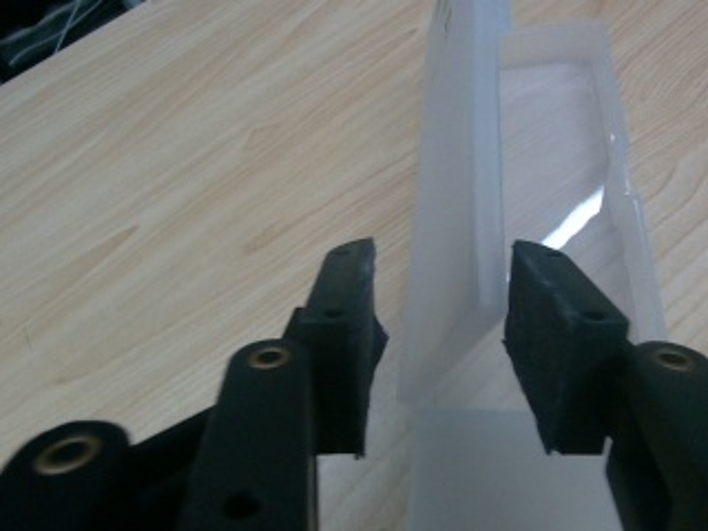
Quick one: depth of point (653, 381)?
(A) 1.4 inches
(B) 2.4 inches
(B)

Give me the direct distance from point (549, 226) to point (545, 485).
(A) 6.9 inches
(B) 3.6 inches
(B)

What distance separates point (578, 430) from the camera?
(A) 1.5 inches
(B) 11.4 inches
(C) 5.8 inches
(D) 2.9 inches
(D)

Could you estimate how far point (149, 147) is from the camera?
(A) 10.5 inches
(B) 5.0 inches
(A)

need distance point (653, 381) to point (149, 147)
(A) 10.5 inches
(B) 6.5 inches
(A)

Depth to point (549, 226), please.
(A) 11.6 inches
(B) 6.9 inches
(C) 19.4 inches
(D) 32.4 inches
(B)

Range to point (545, 485)?
(A) 2.6 inches
(B) 5.0 inches
(B)

